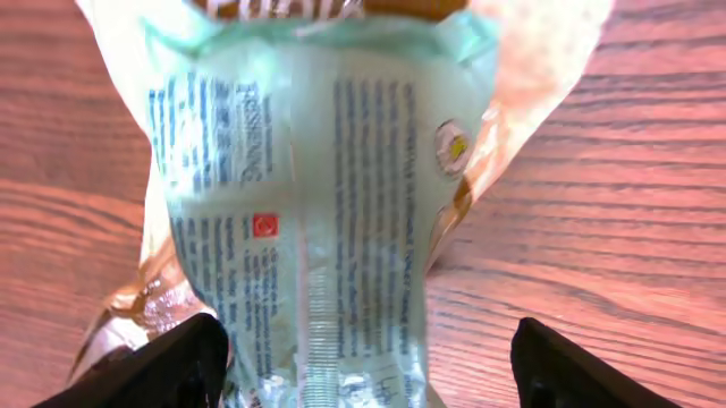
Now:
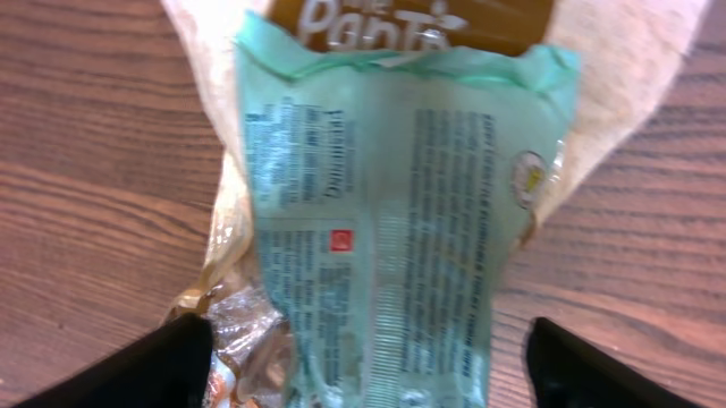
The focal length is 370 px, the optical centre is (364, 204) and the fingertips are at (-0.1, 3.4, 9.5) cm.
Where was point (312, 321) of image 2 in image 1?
[239, 313]
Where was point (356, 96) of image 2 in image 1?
[269, 70]
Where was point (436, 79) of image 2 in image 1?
[352, 49]
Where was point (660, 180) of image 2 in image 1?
[591, 150]
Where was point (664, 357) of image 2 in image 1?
[602, 322]
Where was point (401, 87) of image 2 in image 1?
[315, 59]
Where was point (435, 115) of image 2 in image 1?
[354, 86]
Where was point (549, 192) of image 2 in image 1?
[485, 165]
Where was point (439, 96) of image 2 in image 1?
[357, 67]
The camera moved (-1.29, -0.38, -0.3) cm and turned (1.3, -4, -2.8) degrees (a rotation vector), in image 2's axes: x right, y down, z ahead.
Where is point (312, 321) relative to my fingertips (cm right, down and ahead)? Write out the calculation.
Same point in image 1: (239, 313)
Lens distortion: small
Corrected for the turn = (239, 313) rotated by (-1.3, 4, 2.8) degrees = (261, 314)
Shift in x = 261 - 312 = -51 px
Pixels from centre = 261 - 364 = -103 px
Depth = (focal length · move right - pixels from centre · move ahead) / shift = (370 · (-1.29) - (-103) · (-0.3)) / (-51) = (-477.3 - 30.9) / (-51) = -508.2 / (-51) = 10.0 cm
Right of the camera = (x - centre x) · depth / focal length = (312 - 364) · 10.0 / 370 = -1.4 cm
Down from the camera = (y - centre y) · depth / focal length = (321 - 204) · 10.0 / 370 = 3.2 cm
Offset = (right, down, depth) - fingertips = (-1.4, 3.2, 10.0) - (-0.1, 3.4, 9.5) = (-1.3, -0.2, 0.5) cm
Is that point where the fingertips would close? yes
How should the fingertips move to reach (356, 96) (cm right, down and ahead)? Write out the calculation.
Same point in image 1: (269, 70)
Lens distortion: small
Corrected for the turn = (269, 70) rotated by (-1.3, 4, 2.8) degrees = (303, 78)
Shift in x = 303 - 356 = -53 px
Pixels from centre = 303 - 364 = -61 px
Depth = (focal length · move right - pixels from centre · move ahead) / shift = (370 · (-1.29) - (-61) · (-0.3)) / (-53) = (-477.3 - 18.3) / (-53) = -495.6 / (-53) = 9.4 cm
Right of the camera = (x - centre x) · depth / focal length = (356 - 364) · 9.4 / 370 = -0.2 cm
Down from the camera = (y - centre y) · depth / focal length = (96 - 204) · 9.4 / 370 = -2.7 cm
Offset = (right, down, depth) - fingertips = (-0.2, -2.7, 9.4) - (-0.1, 3.4, 9.5) = (-0.1, -6.1, -0.1) cm
Is that point where the fingertips would close? no
